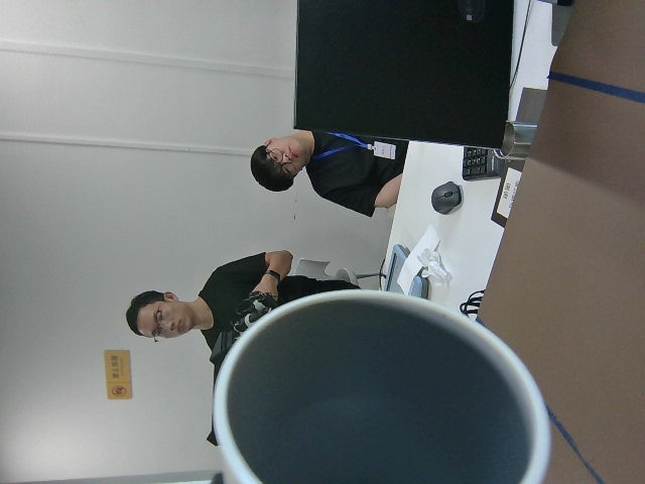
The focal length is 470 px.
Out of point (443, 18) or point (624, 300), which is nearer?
point (624, 300)

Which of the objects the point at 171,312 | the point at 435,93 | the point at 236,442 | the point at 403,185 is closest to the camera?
the point at 236,442

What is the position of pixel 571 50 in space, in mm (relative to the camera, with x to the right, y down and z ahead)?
(319, -243, 597)

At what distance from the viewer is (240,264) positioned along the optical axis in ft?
6.67

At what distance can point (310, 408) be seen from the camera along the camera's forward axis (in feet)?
0.52

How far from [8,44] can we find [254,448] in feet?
8.99

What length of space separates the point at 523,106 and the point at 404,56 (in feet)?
0.78

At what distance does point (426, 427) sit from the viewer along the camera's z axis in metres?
0.16

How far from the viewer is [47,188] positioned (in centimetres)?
248.4

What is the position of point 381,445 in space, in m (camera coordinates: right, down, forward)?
(0.021, 0.074, 0.168)

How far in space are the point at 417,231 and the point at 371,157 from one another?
538 mm

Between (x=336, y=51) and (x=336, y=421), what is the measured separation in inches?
21.16

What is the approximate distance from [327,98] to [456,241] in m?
0.59

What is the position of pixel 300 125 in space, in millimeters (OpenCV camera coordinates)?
(-29, -147, 598)

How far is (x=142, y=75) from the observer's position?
2348mm

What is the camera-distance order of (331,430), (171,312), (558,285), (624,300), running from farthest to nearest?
1. (171,312)
2. (558,285)
3. (624,300)
4. (331,430)

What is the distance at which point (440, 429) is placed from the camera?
0.15m

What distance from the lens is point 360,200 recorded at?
1.83 meters

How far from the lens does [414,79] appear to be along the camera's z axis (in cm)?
64.2

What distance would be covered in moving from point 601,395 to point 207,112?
2307mm

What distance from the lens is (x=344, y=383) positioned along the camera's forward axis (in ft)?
0.53

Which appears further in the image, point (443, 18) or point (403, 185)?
point (403, 185)

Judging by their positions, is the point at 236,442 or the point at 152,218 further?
the point at 152,218
